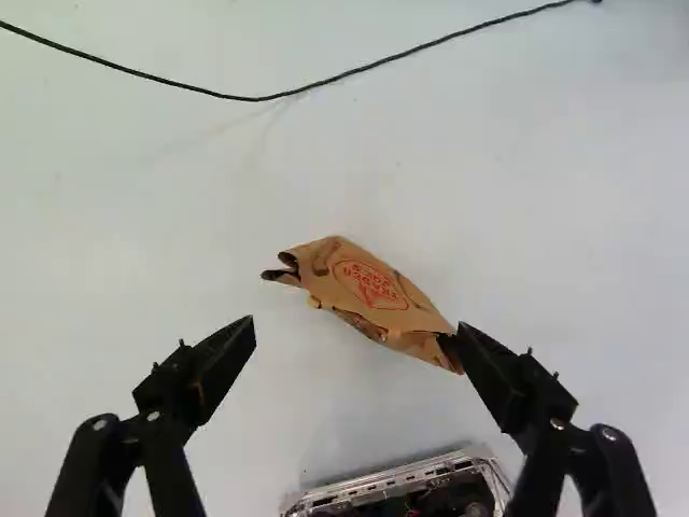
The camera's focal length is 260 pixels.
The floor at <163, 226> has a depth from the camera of 0.767 metres.
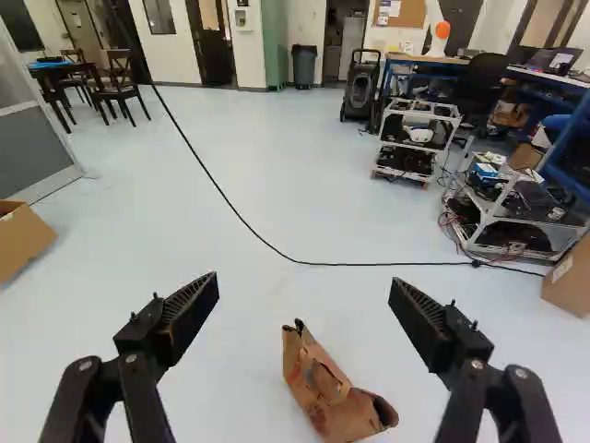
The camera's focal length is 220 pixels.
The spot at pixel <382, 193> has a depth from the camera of 1.939 metres.
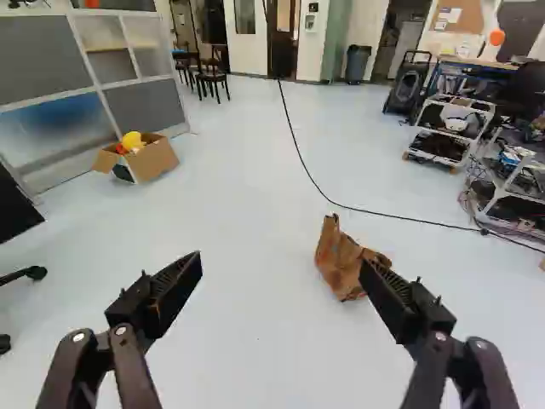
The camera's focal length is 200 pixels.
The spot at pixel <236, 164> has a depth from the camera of 2.111 metres.
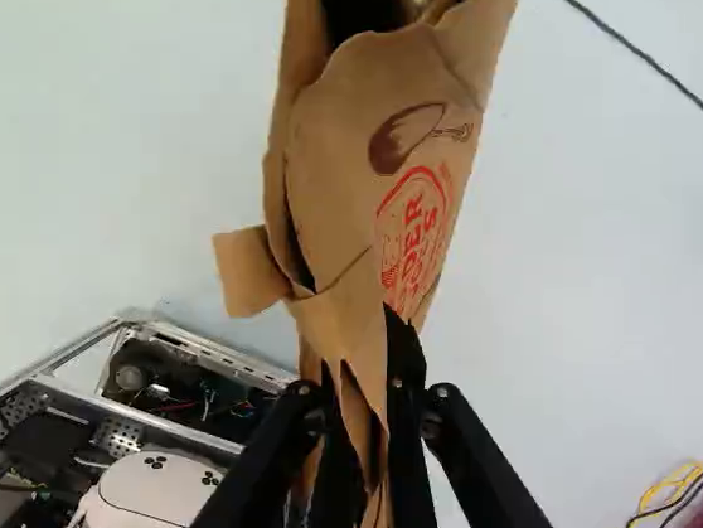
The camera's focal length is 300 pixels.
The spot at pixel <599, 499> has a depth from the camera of 0.994 metres.
